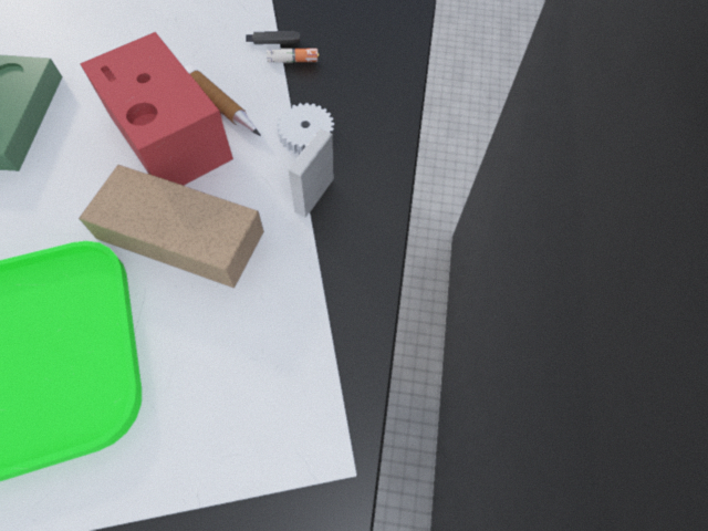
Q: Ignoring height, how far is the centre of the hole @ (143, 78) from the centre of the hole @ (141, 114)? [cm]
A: 3
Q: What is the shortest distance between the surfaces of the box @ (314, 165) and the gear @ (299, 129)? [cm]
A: 2
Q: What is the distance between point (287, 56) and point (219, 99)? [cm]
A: 8
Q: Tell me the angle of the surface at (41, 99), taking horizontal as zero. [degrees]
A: 90
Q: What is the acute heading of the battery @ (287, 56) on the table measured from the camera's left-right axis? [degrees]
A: 3
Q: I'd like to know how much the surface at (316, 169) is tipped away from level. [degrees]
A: 90
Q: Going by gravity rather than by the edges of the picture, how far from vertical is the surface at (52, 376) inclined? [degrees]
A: 90
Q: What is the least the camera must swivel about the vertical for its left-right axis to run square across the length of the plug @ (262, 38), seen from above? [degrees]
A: 84
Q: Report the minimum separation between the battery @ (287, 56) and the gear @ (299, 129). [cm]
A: 6
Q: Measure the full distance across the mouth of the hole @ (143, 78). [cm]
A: 1
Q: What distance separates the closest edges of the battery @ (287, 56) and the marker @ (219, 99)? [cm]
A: 5
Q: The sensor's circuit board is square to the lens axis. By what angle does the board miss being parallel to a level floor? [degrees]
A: 27
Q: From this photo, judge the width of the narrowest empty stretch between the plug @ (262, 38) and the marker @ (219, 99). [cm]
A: 5
